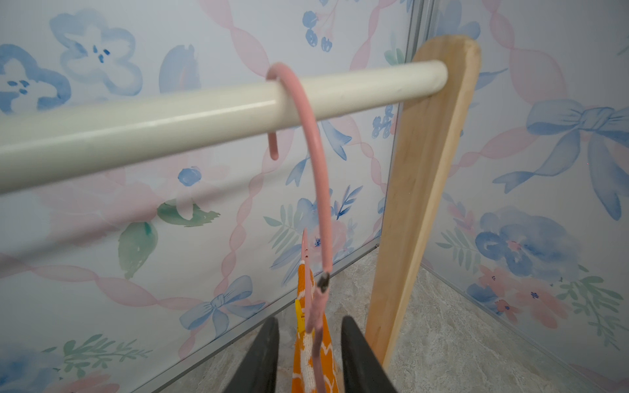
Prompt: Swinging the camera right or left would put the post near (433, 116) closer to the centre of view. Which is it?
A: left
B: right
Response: B

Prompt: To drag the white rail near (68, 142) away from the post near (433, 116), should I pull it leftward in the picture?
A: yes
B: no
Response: A

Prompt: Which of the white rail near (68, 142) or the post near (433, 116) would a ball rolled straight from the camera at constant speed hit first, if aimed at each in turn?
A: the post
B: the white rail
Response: B

